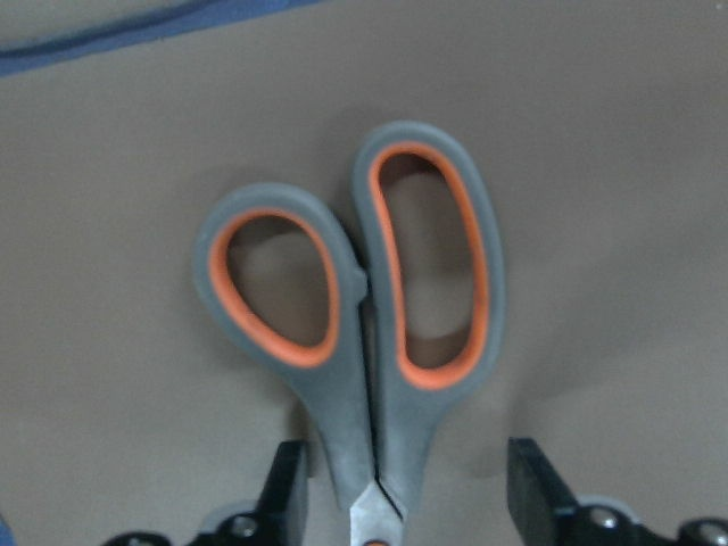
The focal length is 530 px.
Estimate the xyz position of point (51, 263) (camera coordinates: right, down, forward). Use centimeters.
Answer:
(-8.4, -0.3, 14.2)

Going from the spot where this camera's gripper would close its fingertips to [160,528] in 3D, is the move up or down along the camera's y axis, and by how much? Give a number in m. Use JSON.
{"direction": "down", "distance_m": 0.018}

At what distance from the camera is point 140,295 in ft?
0.472

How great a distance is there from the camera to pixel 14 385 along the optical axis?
14.8 centimetres

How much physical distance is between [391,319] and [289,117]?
0.192 feet

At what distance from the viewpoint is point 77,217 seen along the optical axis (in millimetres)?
140

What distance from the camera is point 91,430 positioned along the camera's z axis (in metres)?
0.151

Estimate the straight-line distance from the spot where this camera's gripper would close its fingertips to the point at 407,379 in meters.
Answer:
0.036

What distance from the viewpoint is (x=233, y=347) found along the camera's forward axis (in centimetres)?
14.7

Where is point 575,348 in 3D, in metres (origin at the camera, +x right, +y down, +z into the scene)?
(0.059, 0.021, 0.149)

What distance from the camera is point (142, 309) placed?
145 millimetres

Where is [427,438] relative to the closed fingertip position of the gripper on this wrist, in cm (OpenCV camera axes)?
(0.5, -1.3, -1.5)

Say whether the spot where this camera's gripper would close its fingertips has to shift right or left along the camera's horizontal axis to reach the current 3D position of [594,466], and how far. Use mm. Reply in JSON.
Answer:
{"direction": "right", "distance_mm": 56}

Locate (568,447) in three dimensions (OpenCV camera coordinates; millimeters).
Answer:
(59, 51, 155)

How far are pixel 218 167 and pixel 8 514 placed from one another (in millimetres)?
122

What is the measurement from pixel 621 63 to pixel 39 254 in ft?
0.527

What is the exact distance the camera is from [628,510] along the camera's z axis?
0.520ft

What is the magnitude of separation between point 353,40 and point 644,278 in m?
0.101

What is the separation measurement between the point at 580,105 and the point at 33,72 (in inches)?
5.50

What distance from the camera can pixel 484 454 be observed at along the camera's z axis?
15.5 centimetres

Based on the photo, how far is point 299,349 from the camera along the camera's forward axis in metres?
0.143

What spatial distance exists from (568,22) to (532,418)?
0.351ft
